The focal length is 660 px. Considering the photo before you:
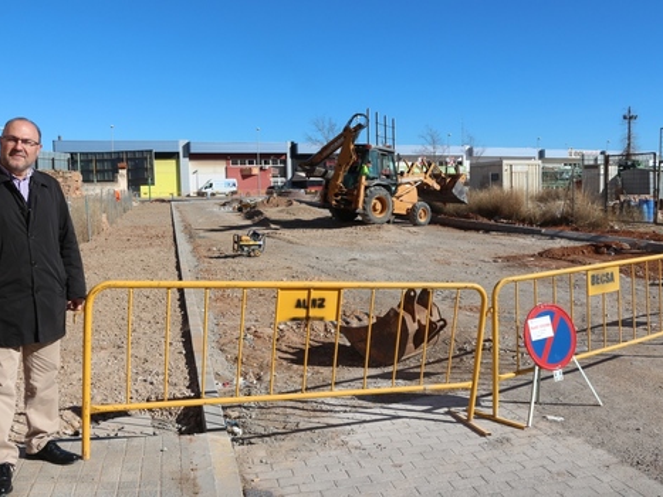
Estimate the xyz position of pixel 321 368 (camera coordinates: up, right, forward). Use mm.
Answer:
(-1163, -94, 6456)

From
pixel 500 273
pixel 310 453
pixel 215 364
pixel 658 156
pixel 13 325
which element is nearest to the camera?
pixel 13 325

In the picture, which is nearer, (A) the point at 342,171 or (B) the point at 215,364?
(B) the point at 215,364

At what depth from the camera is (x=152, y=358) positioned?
6.61m

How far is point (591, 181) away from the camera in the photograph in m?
29.5

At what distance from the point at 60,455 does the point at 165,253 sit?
12.6 metres

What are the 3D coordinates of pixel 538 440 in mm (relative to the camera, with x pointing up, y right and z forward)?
(-1325, 1428, 4520)

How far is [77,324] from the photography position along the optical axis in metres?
8.04

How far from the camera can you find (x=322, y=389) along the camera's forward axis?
19.1 feet

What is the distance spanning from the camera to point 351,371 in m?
6.31

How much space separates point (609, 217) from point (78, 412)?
19.1 m

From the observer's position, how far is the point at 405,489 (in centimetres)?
381

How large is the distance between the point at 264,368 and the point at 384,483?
2.79 m

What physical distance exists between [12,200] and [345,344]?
4.25m

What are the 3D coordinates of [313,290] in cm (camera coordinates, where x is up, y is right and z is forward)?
(-30, -13, 474)

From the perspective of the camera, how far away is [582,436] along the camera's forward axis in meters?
4.60

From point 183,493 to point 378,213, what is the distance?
18.6 metres

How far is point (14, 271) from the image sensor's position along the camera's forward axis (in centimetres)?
362

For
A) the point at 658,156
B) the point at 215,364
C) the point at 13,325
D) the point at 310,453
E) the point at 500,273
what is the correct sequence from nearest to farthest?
the point at 13,325 < the point at 310,453 < the point at 215,364 < the point at 500,273 < the point at 658,156

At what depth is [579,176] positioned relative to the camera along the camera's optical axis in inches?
1326

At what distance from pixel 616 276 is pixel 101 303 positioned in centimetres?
665

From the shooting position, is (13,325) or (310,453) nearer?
(13,325)

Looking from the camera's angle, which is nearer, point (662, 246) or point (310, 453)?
point (310, 453)
